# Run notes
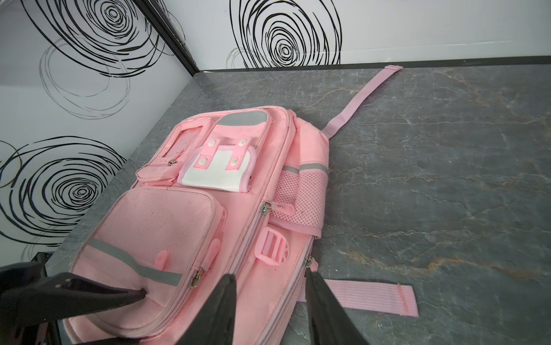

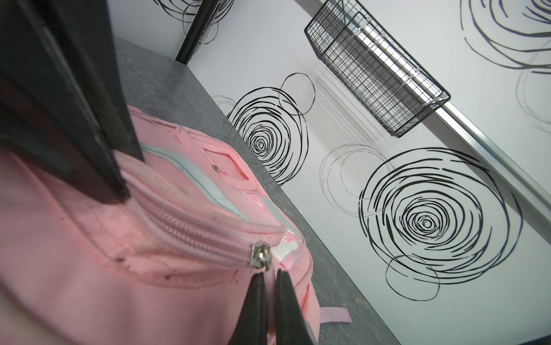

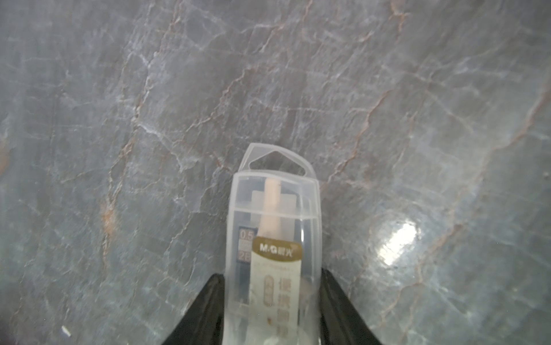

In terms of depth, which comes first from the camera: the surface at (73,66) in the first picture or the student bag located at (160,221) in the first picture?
The student bag located at (160,221) in the first picture.
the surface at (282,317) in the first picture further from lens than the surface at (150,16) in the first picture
No.
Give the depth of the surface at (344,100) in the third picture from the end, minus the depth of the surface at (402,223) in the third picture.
27.8 cm.
